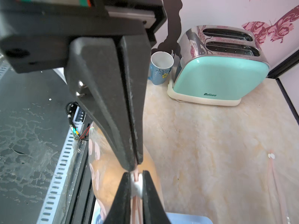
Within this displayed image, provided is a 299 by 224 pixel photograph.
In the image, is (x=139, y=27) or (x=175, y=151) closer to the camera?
(x=139, y=27)

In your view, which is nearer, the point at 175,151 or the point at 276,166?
the point at 175,151

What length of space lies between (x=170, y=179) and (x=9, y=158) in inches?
18.96

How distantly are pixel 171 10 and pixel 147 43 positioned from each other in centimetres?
48.0

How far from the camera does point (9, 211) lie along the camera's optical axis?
0.958ft

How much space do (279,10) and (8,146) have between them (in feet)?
3.141

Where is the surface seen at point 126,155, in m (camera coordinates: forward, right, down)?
(0.083, -0.016, 0.027)

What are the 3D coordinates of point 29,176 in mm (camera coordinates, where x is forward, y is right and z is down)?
(328, -339, 172)

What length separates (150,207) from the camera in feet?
0.211

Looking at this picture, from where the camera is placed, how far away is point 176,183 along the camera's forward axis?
15.15 inches

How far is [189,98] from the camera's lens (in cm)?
48.5

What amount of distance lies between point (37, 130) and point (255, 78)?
2.277 feet

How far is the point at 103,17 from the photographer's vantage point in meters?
0.064

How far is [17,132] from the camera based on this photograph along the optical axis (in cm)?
36.8

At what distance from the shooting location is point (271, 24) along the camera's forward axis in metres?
0.487

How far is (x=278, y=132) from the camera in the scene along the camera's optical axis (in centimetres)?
51.0

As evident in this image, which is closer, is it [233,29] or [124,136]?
[124,136]
